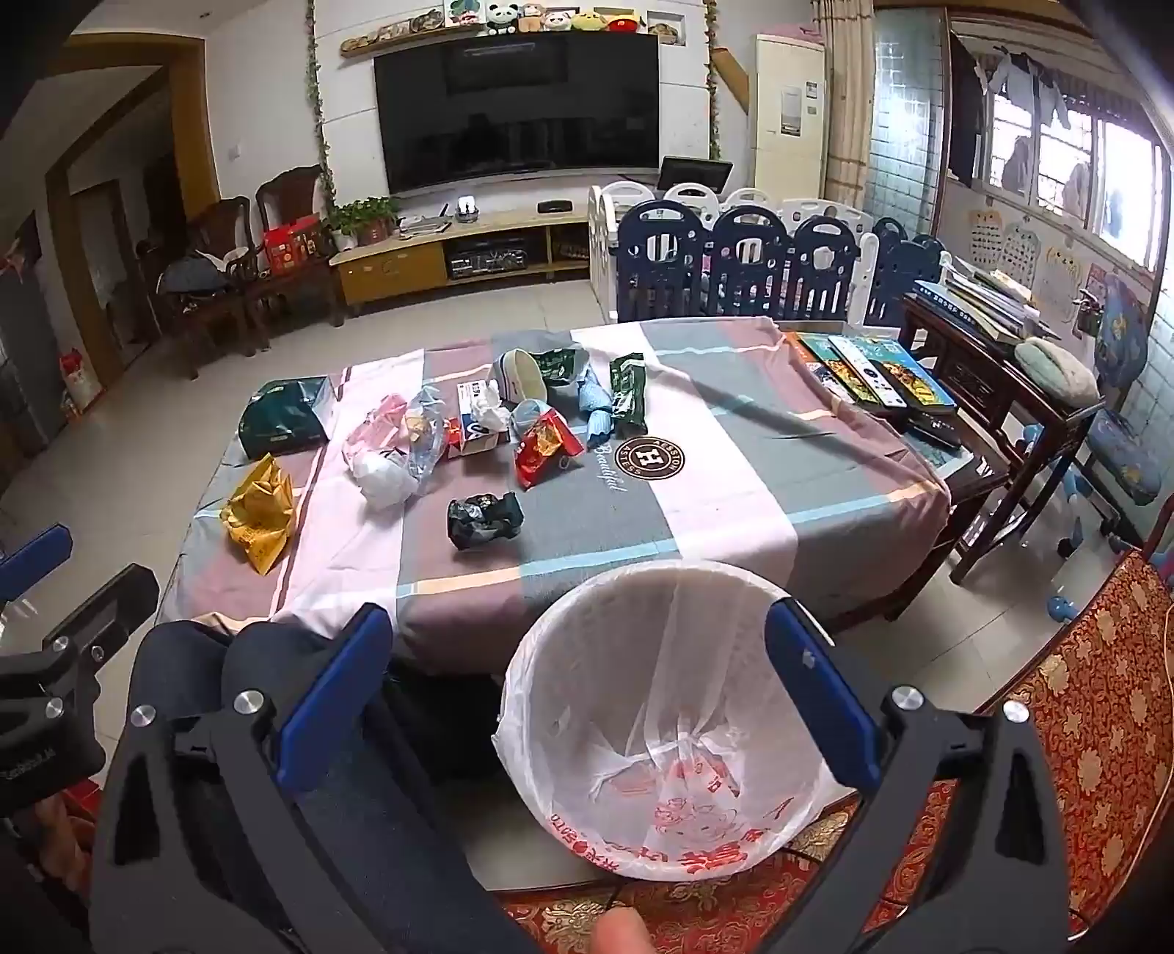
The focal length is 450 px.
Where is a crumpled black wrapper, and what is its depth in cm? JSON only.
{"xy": [484, 520], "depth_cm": 42.5}
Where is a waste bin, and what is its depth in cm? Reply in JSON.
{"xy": [646, 704], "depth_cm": 46.3}
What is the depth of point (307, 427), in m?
0.570
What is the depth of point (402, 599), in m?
0.396
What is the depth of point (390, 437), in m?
0.540
